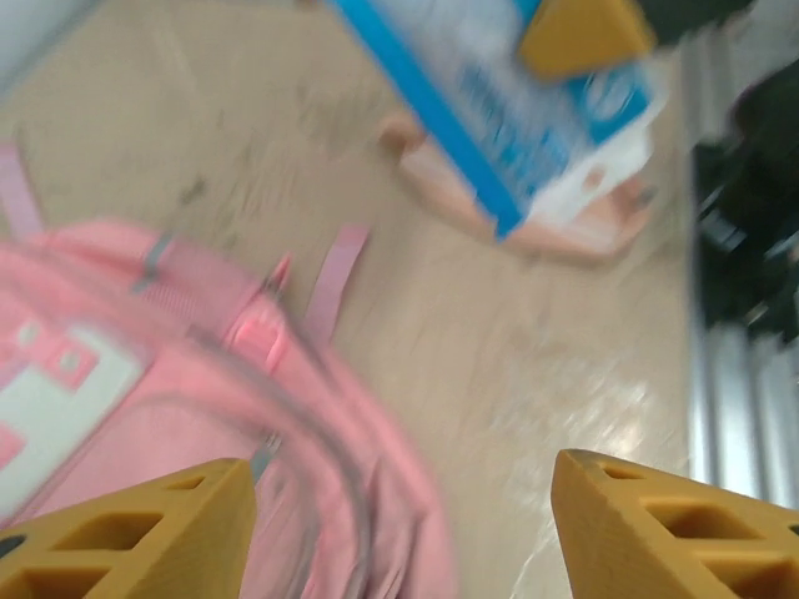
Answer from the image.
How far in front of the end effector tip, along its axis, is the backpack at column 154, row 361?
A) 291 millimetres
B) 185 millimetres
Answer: B
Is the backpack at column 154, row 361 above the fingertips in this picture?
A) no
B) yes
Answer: B
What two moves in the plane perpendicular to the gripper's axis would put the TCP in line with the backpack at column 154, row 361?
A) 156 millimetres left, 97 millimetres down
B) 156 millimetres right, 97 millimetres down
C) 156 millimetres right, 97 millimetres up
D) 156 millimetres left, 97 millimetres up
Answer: A
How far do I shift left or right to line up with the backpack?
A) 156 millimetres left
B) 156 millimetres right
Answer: A
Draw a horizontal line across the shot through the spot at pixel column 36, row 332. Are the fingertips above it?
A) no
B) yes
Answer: A
